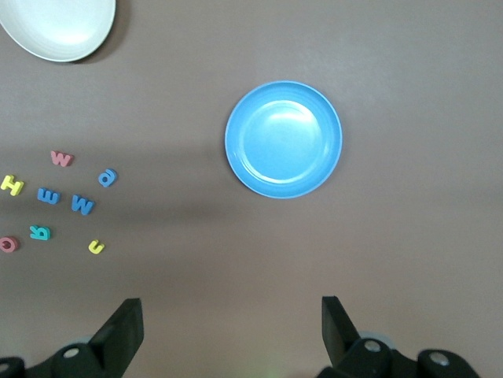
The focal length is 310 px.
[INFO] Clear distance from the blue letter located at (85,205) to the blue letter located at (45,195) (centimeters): 2.3 centimeters
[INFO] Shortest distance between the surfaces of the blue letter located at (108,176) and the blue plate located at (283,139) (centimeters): 20.9 centimeters
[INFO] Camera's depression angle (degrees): 76 deg
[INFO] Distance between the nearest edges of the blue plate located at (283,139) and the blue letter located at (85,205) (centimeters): 27.4 centimeters
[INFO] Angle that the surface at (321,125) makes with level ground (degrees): 13 deg
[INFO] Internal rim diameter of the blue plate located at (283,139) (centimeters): 18.7 centimeters
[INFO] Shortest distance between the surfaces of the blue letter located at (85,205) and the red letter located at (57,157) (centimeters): 5.5 centimeters
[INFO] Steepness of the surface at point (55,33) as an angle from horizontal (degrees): 3 deg
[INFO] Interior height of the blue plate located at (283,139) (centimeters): 2.1 centimeters
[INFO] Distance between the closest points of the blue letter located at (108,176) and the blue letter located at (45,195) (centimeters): 8.3 centimeters
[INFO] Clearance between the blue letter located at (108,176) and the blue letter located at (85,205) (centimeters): 4.1 centimeters
